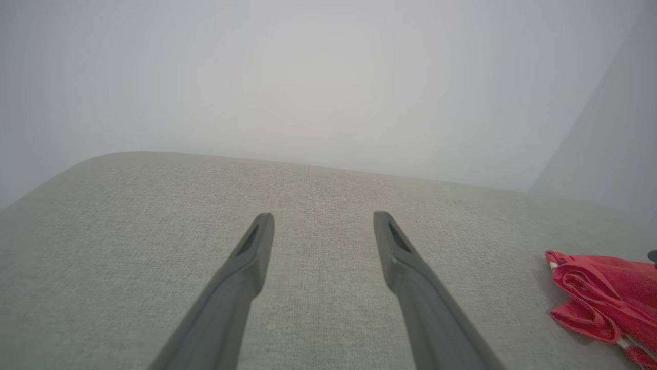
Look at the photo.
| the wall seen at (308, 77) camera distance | 20.6 inches. |
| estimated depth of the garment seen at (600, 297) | 8.2 inches. |
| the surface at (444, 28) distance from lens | 19.2 inches. |
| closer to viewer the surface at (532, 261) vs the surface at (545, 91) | The surface at (532, 261). |
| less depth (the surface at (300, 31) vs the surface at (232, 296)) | The surface at (232, 296). |
